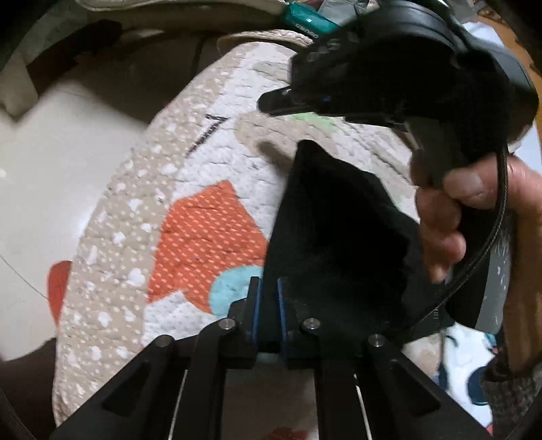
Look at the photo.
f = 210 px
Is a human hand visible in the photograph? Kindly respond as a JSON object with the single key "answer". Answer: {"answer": "yes"}
How far apart, point to point, are the spot located at (335, 230) and the patchwork quilt located at (203, 237), in cm? Return JSON. Answer: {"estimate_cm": 11.1}
For this image, is the surface at (409, 212) less than 20 centimeters away from the camera? Return JSON. Answer: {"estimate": false}
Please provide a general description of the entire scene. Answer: A bunched dark cloth lies on a surface covered with patterned fabric, which combines speckled beige areas with orange and light blue patches. A person's hand grasps a black device on the right side of the view. Ribbed dark gripper fingers extend into the image from the lower edge.
camera to the spot located at (335, 230) distance pls
Use cm. Return JSON. Answer: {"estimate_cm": 17.8}
Please tell me the depth of the surface at (426, 153) as seen from the camera. Use cm. Return JSON. Answer: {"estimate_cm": 7.4}
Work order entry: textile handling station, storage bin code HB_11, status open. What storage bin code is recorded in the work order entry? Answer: HB_11
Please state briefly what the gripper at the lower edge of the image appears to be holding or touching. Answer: Black fabric
